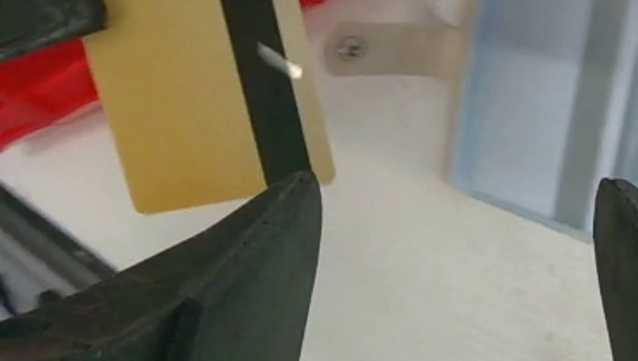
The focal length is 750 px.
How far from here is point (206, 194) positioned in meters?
0.203

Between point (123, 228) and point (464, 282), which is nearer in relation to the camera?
point (464, 282)

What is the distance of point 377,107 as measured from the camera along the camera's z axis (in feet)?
1.081

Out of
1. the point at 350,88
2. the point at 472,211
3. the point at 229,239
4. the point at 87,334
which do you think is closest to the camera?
the point at 87,334

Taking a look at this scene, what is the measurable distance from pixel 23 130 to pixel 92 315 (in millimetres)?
457

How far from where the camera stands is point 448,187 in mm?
308

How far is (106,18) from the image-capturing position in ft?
0.628

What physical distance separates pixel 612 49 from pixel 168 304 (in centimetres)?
19.7

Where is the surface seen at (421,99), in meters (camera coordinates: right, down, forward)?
(0.043, -0.034, 0.310)

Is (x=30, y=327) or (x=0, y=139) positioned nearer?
(x=30, y=327)

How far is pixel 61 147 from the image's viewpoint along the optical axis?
556mm

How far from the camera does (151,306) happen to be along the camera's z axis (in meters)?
0.087

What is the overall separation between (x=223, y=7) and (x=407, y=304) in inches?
7.47

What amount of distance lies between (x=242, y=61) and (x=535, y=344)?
0.171 m

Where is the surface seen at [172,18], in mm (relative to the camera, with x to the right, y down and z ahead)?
(-35, -40, 190)

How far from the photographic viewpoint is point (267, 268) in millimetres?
113

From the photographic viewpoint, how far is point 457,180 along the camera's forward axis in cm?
30.1

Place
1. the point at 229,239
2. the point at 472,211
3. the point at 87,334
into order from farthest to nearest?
the point at 472,211 > the point at 229,239 > the point at 87,334

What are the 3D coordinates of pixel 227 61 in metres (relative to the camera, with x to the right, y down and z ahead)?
(-0.022, -0.030, 0.192)

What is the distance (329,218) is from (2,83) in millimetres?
225

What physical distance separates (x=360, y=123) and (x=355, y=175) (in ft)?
0.081

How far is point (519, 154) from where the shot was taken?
27.4cm

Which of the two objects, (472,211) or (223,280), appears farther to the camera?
(472,211)
